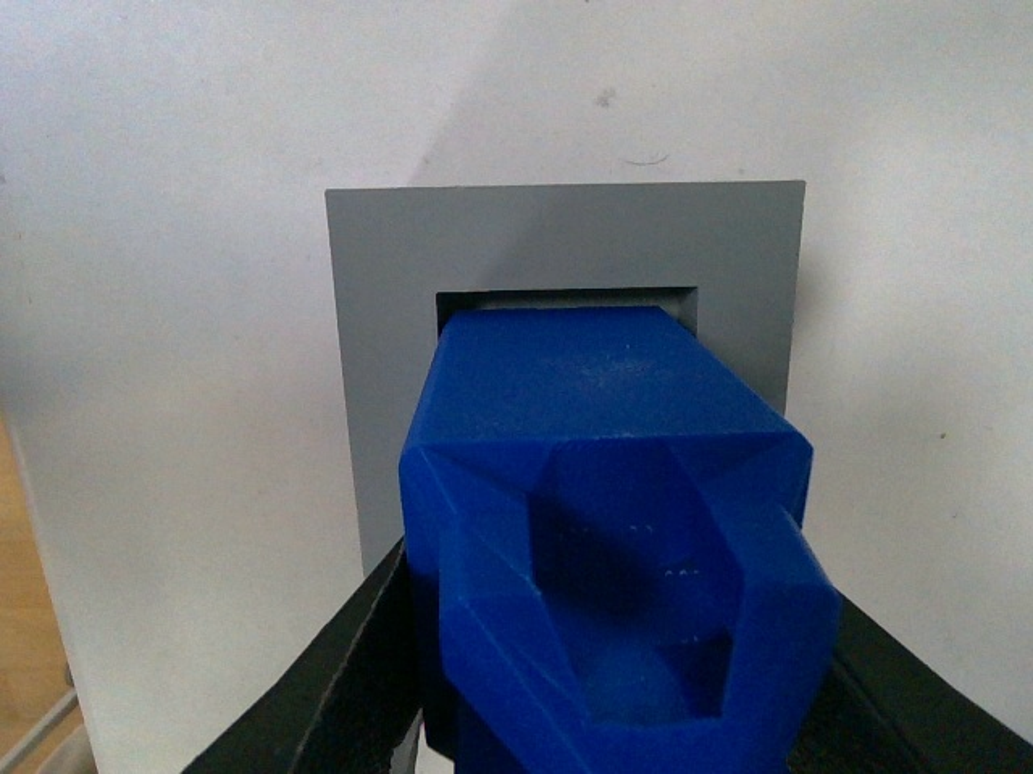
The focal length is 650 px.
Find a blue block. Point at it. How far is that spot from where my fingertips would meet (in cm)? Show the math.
Where the fingertips would meet: at (567, 539), depth ≈ 10.0 cm
Blue block: at (630, 605), depth ≈ 7.1 cm
Forward = object depth − fingertip depth = 7.1 − 10.0 = -2.9 cm
Right of the fingertips ≈ 0.5 cm
Down from the fingertips ≈ 0.1 cm
Straight-line distance = √(forward² + right² + down²) = √((-2.9)² + 0.5² + 0.1²) = 2.9 cm
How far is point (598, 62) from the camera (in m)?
0.19
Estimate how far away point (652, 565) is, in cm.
7.2
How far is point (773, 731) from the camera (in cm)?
6.0
